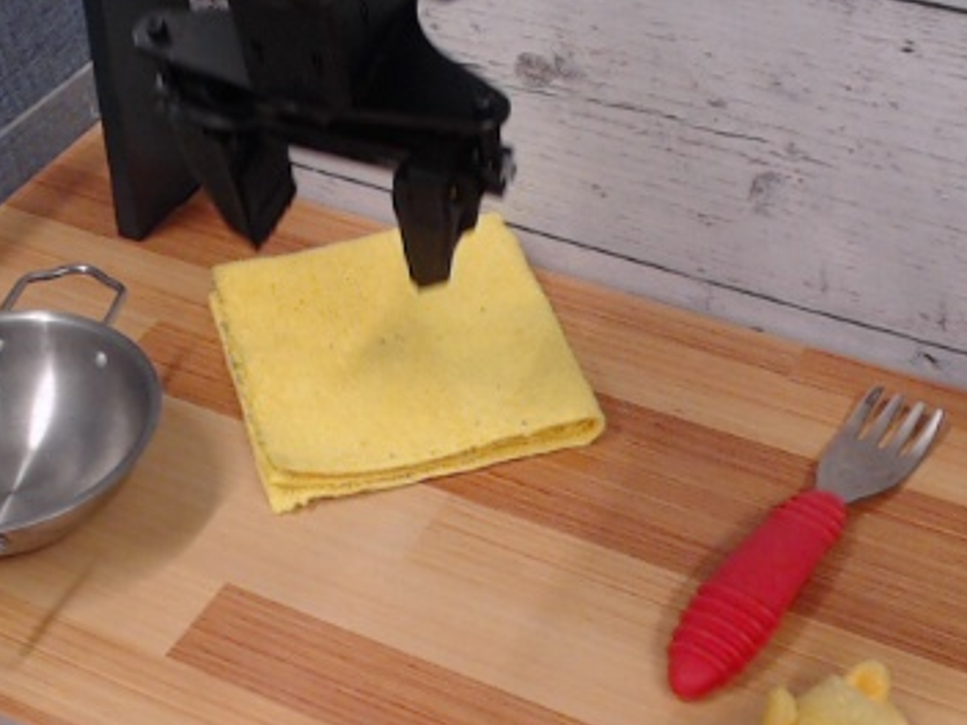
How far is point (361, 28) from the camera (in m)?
0.404
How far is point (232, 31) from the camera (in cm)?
43.1
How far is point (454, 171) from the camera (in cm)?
41.9
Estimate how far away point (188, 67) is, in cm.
44.2
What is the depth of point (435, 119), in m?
0.432
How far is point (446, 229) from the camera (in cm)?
43.9
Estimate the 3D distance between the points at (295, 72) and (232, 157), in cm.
4.4
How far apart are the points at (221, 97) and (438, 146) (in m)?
0.064
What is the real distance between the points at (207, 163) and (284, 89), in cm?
4.5
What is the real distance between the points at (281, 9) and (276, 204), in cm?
9.4
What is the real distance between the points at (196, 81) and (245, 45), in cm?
2.0
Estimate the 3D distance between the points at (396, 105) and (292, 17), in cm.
3.4
